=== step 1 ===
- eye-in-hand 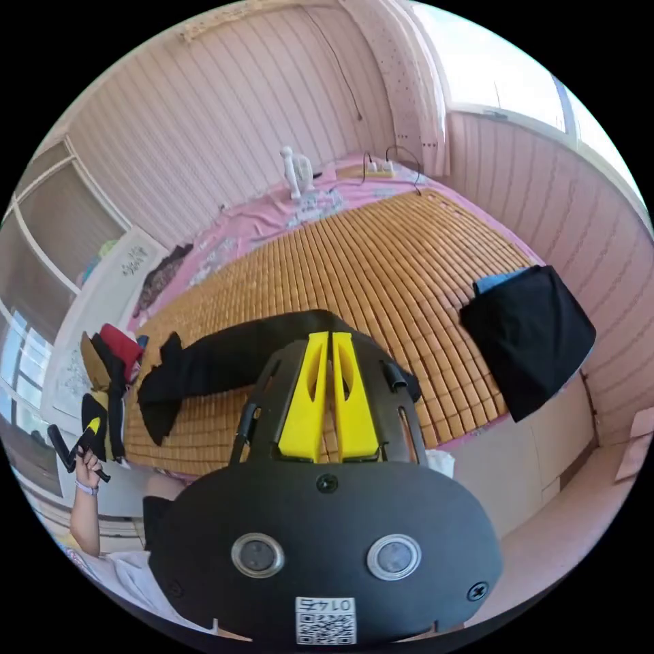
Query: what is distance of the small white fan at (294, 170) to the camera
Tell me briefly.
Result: 76.3 cm from the camera.
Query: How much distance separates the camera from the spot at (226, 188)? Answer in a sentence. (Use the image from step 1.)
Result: The spot at (226, 188) sits about 120.0 cm away.
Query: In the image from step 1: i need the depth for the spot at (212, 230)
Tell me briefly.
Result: 114.1 cm, roughly.
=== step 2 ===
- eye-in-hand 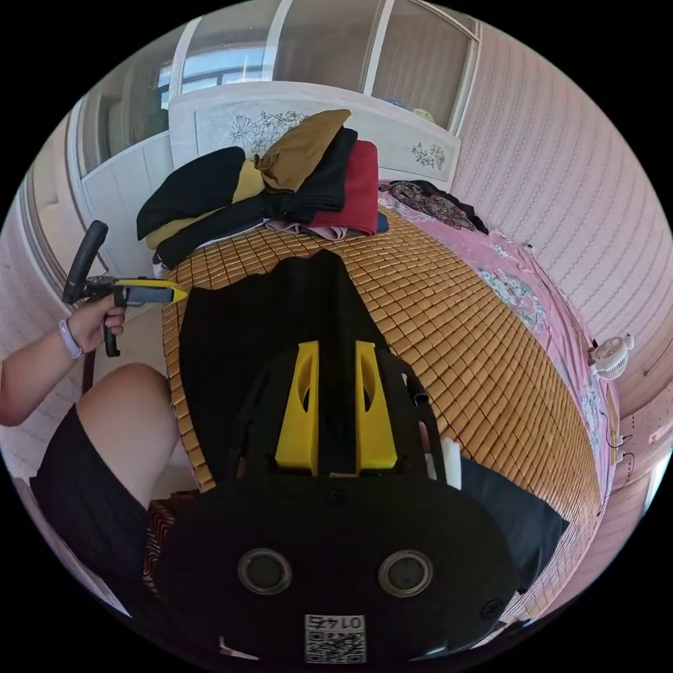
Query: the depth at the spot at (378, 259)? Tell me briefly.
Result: Roughly 44.0 cm from the viewpoint.
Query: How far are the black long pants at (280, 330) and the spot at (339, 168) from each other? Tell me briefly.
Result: 36.4 cm or so.
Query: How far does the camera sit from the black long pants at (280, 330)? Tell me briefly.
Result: Depth: 27.1 cm.
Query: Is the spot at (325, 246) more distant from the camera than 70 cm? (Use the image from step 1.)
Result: no
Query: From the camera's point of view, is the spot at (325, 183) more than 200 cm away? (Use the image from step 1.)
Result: no
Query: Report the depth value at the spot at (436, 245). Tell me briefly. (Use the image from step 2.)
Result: Looks like 56.6 cm.
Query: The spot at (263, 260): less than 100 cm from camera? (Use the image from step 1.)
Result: yes
